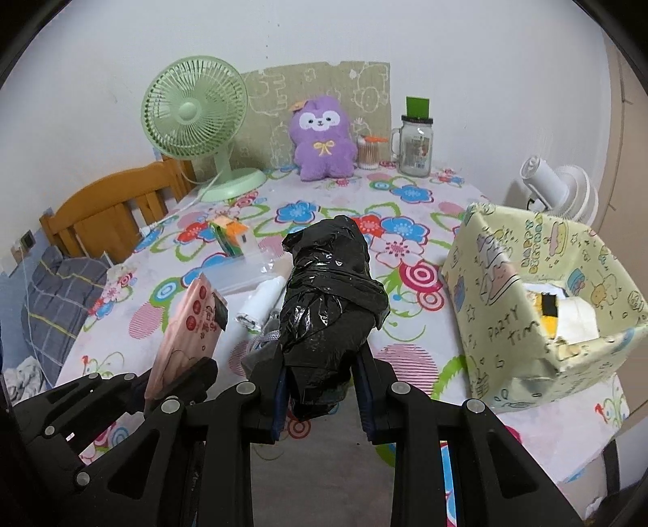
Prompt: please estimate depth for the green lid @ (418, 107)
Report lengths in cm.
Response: 40.9 cm

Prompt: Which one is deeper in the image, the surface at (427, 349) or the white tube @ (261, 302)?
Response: The white tube @ (261, 302)

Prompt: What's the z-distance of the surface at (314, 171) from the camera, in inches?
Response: 19.7 in

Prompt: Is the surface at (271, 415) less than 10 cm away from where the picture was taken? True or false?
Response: True

